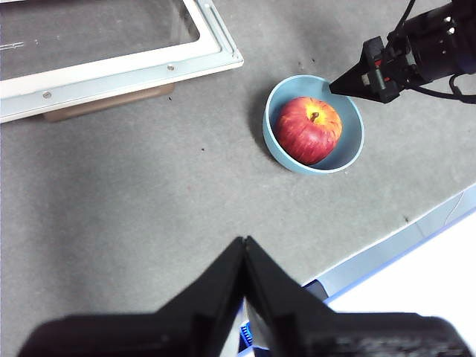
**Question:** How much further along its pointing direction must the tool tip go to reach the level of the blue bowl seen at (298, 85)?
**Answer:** 31.1 centimeters.

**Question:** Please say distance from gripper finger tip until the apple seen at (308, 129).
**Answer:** 26.4 centimeters.

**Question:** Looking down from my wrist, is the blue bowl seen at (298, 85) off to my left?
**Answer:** No.

